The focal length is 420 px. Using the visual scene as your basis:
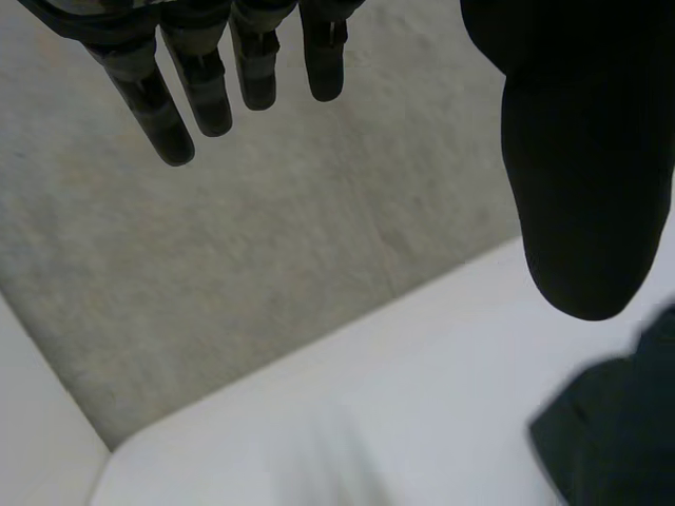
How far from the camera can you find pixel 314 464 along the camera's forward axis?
0.490 metres

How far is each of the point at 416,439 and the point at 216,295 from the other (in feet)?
1.300

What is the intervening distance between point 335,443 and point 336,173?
0.423m

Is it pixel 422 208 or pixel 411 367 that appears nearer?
pixel 411 367

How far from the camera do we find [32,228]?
2.010 ft

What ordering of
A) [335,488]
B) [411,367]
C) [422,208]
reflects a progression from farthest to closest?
1. [422,208]
2. [411,367]
3. [335,488]

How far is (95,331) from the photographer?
0.662 m

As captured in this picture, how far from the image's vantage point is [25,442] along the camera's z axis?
20.74 inches

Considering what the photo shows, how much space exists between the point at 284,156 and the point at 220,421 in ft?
1.412

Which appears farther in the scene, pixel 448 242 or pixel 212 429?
pixel 448 242

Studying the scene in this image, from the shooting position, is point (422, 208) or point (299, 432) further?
point (422, 208)

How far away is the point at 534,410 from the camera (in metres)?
0.450

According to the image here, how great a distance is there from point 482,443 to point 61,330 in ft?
2.077

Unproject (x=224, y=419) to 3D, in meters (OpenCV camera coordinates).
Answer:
(-0.175, 0.250, 0.632)

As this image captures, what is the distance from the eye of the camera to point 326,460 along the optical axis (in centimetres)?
48.9

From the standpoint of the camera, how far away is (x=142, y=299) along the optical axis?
67.0 cm

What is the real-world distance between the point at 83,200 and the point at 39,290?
0.511 feet

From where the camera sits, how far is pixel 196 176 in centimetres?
65.5

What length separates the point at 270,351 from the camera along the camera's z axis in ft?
2.418

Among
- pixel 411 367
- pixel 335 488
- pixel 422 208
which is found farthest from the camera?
pixel 422 208

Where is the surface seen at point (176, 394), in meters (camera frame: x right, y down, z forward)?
(-0.280, 0.239, 0.712)

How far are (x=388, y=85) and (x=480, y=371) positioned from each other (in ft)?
1.578

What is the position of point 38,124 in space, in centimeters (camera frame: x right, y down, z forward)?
(-43.1, -18.9, 59.0)
